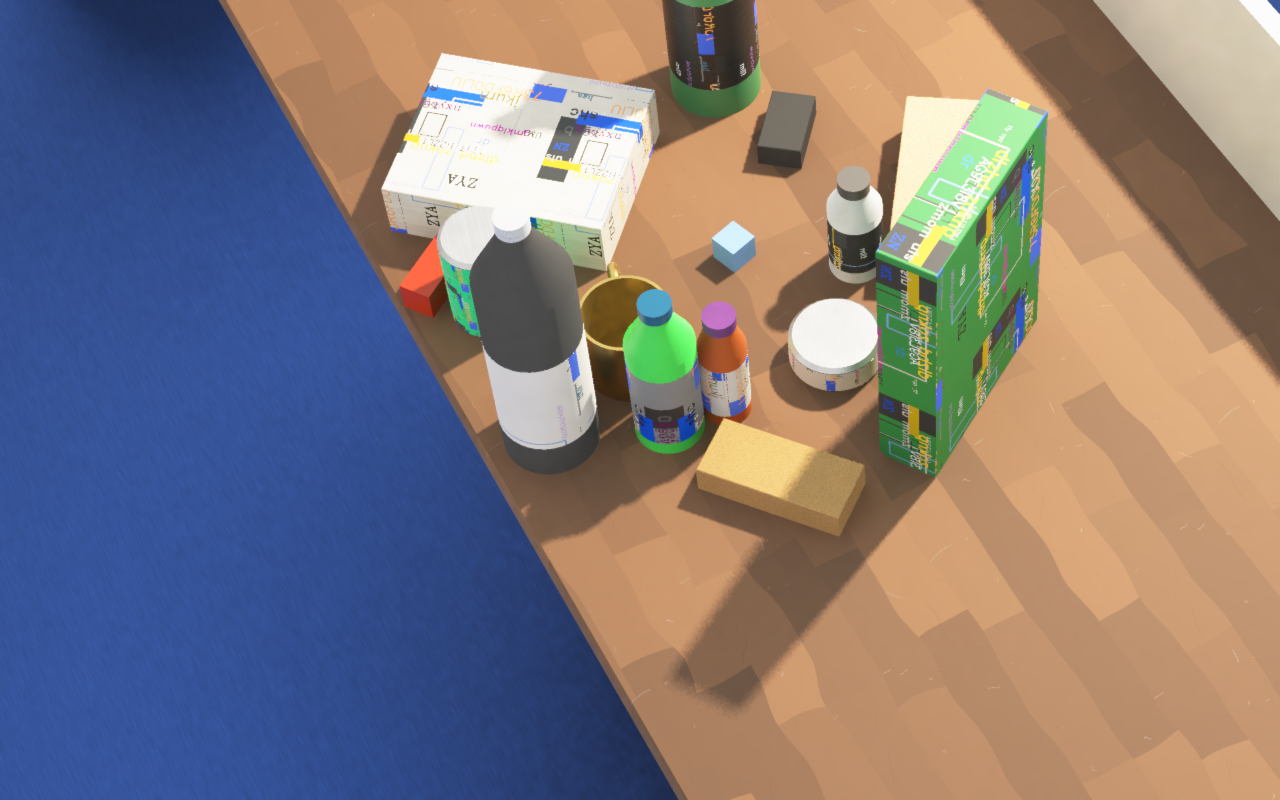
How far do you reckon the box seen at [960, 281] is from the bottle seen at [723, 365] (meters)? 0.25 meters
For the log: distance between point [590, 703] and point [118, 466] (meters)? 0.74 meters
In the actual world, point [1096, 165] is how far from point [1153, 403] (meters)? 0.28 meters
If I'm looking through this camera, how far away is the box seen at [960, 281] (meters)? 2.29 meters
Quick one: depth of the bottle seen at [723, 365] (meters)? 2.44 meters
